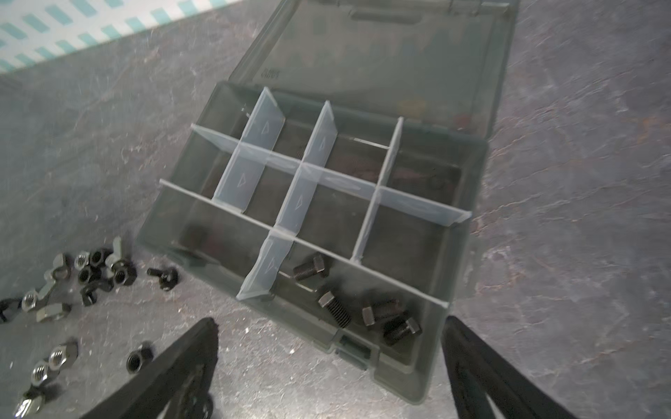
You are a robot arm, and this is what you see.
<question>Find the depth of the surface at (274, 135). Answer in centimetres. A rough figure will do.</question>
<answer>29 centimetres.</answer>
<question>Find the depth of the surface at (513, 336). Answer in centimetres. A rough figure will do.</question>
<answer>20 centimetres.</answer>
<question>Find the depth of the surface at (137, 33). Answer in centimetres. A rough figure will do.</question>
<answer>44 centimetres.</answer>
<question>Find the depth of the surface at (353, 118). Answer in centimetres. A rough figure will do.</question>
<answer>24 centimetres.</answer>
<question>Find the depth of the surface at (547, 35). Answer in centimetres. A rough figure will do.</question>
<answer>26 centimetres.</answer>
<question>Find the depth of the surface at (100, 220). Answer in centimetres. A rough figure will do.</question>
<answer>33 centimetres.</answer>
